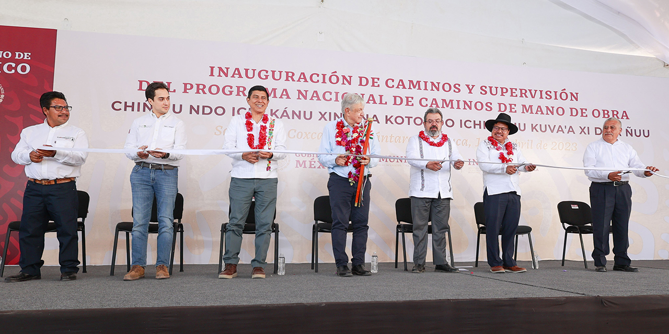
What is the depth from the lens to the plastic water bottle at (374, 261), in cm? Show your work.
Edges: (374, 251), (374, 273)
Actual size parallel to the image plane ≈ 20.3 cm
Size in pixels = 273 − 251 = 22 px
Focal length ≈ 450 px
Depth = focal length × actual size ÷ size in pixels = 450 × 20.3 ÷ 22 = 415.2 cm
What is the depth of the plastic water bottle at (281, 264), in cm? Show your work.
Edges: (281, 253), (281, 275)
Actual size parallel to the image plane ≈ 18.6 cm
Size in pixels = 275 − 253 = 22 px
Depth = focal length × actual size ÷ size in pixels = 450 × 18.6 ÷ 22 = 380.5 cm
